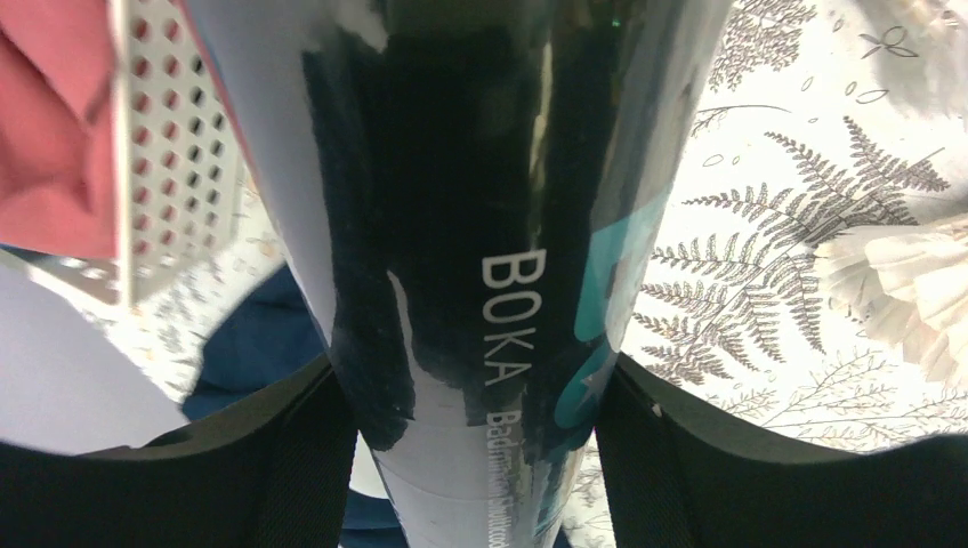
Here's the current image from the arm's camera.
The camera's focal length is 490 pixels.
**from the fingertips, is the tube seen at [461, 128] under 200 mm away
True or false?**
True

